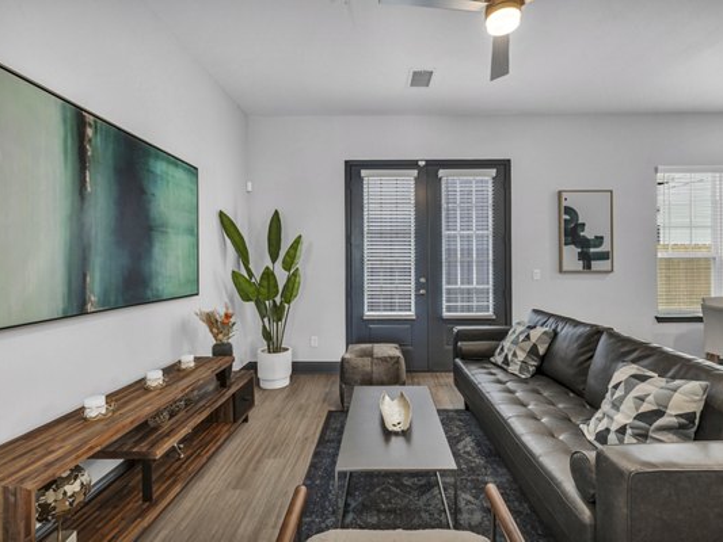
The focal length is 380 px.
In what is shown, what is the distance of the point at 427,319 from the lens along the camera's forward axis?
14.5 ft

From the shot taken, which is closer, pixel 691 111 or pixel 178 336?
pixel 178 336

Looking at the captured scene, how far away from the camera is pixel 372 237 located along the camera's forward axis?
4.44m

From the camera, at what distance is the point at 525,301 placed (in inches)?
173

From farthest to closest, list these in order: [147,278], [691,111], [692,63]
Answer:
[691,111], [692,63], [147,278]

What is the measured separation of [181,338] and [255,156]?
2.39 metres

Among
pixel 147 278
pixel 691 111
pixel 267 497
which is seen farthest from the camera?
pixel 691 111

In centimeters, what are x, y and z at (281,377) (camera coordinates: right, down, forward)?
(-80, 108, 393)

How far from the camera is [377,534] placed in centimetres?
117

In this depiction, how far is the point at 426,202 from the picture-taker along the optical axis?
14.5ft

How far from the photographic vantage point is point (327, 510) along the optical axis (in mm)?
1954

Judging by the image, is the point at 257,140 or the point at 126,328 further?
the point at 257,140

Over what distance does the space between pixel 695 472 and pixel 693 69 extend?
3.84 metres

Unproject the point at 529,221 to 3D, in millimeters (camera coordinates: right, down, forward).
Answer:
(1954, -573, 4378)

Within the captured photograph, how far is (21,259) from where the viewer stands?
5.28 ft

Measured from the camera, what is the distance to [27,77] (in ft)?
5.46

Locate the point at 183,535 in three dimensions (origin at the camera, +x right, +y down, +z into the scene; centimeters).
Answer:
(-82, 124, 183)

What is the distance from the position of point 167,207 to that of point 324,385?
2.27m

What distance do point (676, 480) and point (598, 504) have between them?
243 millimetres

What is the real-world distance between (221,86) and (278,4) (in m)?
1.45

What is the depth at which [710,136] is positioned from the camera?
428 centimetres

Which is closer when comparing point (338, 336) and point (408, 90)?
point (408, 90)

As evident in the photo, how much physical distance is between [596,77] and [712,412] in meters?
3.24
